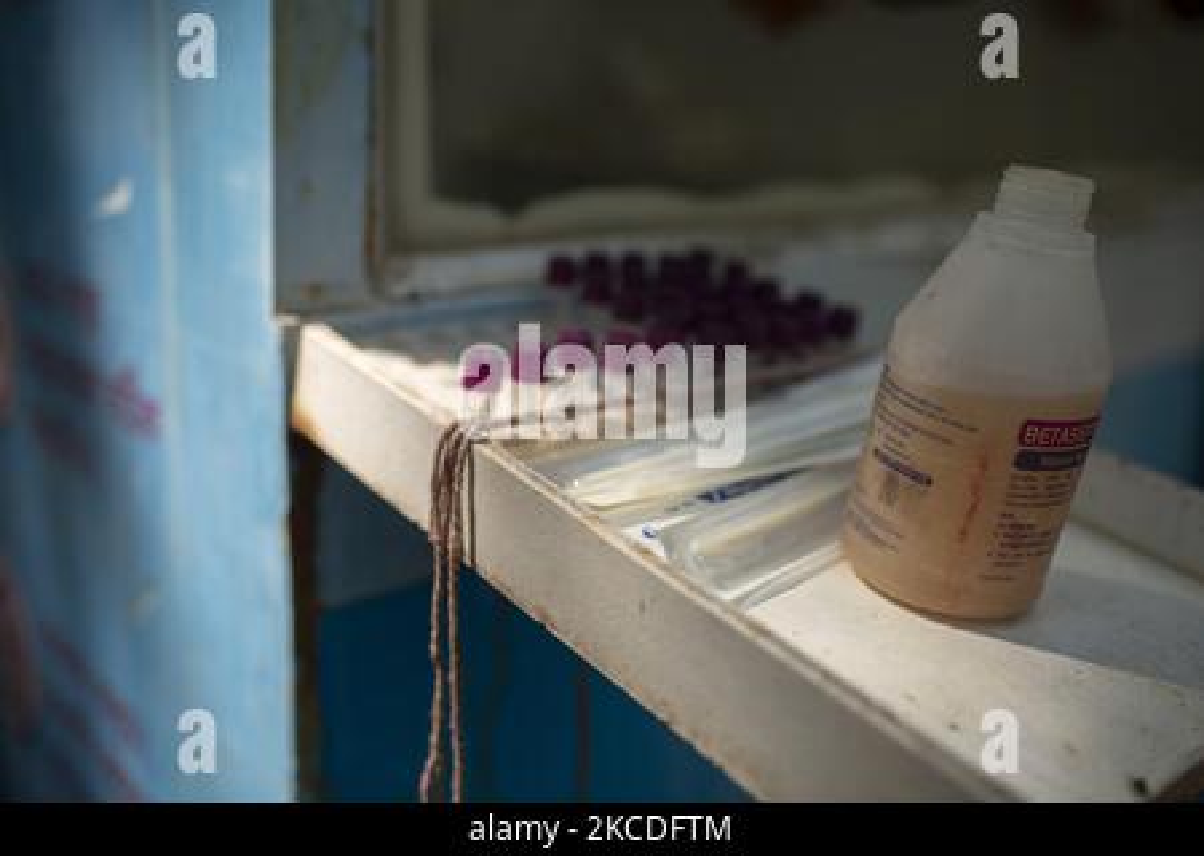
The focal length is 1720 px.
Tell me the width of the plastic bottle in the real world. Report lengths in cm. Spell it out.
Six centimetres.
What is the real-world size of the plastic bottle at its longest, in cm? Spell it out.
Thirteen centimetres.
What width must the gripper clear to close on the plastic packet at (763, 536), in cm? Spell it out.
Three centimetres.
